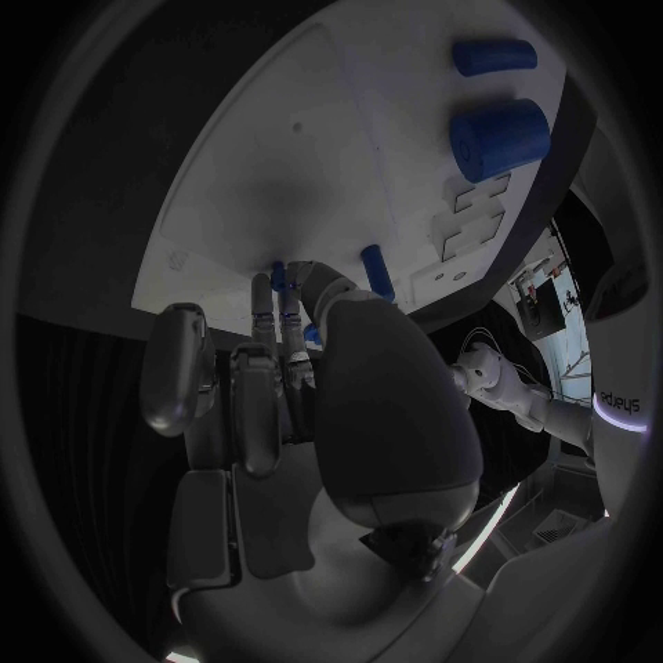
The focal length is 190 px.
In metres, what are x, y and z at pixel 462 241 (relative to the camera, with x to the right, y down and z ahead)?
(0.126, -0.067, 0.139)

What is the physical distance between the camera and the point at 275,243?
4.20 inches

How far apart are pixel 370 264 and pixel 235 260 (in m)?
0.093

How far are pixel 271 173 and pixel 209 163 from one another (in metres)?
0.027

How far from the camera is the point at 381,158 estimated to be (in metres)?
0.085

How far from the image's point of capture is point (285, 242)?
0.356 ft

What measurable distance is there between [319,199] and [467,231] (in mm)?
137

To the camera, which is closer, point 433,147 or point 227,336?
point 433,147

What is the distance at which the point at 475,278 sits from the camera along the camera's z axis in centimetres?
28.6

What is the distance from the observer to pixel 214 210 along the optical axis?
0.073 metres

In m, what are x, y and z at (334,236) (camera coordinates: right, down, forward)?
(0.005, -0.050, 0.117)

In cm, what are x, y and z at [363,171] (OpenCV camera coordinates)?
(1.9, -6.4, 8.0)

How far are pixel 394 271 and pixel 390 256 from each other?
5.3 cm

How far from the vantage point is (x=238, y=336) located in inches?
9.65

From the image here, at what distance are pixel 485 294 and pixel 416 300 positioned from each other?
1.197 ft

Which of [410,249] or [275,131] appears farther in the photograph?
[410,249]

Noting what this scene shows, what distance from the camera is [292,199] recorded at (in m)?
0.084

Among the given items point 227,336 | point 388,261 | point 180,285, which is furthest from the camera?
point 227,336

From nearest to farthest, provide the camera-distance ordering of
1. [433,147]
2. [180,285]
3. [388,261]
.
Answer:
[433,147] → [180,285] → [388,261]

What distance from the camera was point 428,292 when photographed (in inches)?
10.68

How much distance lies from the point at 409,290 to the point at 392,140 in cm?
19.7

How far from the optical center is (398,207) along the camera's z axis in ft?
0.395

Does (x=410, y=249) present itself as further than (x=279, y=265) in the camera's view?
Yes
